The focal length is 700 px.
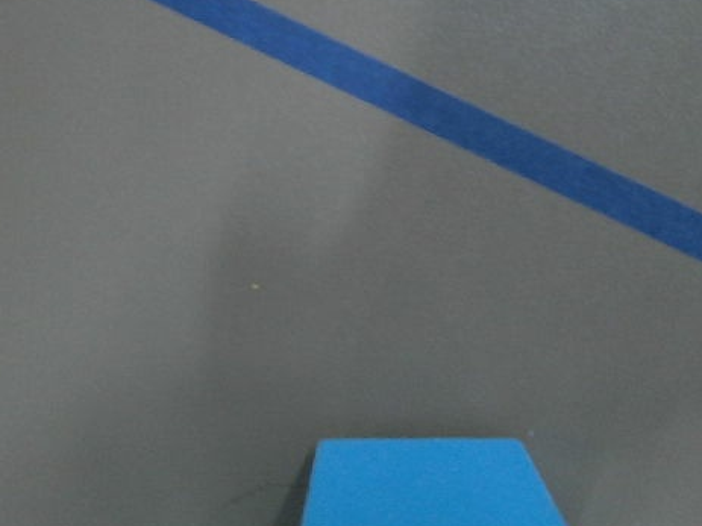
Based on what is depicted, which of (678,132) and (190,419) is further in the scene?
(190,419)

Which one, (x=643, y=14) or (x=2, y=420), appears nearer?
(x=643, y=14)

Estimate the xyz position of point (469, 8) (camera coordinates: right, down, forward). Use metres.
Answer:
(0.028, -0.060, 0.161)

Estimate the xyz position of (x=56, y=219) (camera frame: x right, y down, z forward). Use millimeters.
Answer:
(-74, -11, 177)

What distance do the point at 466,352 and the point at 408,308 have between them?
0.018 m

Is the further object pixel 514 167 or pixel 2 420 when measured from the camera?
pixel 2 420

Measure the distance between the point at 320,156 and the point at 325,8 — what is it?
0.035m

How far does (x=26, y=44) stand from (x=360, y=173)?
3.47 inches

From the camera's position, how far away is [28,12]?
170 mm

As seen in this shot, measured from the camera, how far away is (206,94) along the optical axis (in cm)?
16.9

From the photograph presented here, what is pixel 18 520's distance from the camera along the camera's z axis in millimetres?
189

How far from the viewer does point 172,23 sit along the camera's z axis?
16.8cm

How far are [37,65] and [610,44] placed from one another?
13.8 centimetres

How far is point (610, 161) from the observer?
6.43 inches

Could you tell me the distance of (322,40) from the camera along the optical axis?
0.165 meters

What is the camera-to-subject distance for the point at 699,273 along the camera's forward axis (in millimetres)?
165

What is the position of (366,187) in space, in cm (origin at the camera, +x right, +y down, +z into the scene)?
(0.4, -1.8, 16.9)

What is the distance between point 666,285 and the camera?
6.55 inches

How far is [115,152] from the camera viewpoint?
173mm

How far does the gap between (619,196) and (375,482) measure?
0.284 ft

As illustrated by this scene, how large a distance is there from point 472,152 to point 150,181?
0.260 ft
